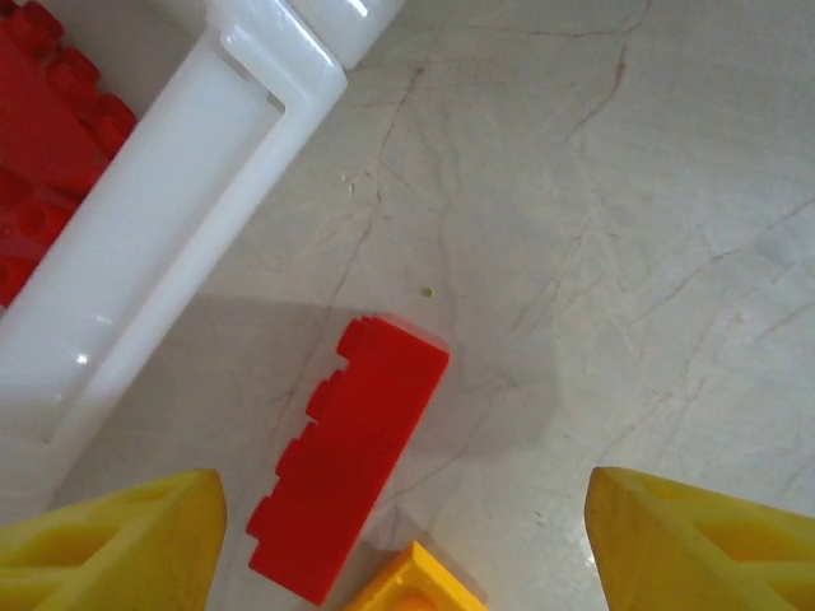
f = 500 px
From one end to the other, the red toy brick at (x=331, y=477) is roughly 65 mm.
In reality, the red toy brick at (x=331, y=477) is 21 mm wide.
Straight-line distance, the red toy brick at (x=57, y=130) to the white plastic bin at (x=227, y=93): 46 mm.
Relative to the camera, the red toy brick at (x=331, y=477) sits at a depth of 109 mm.
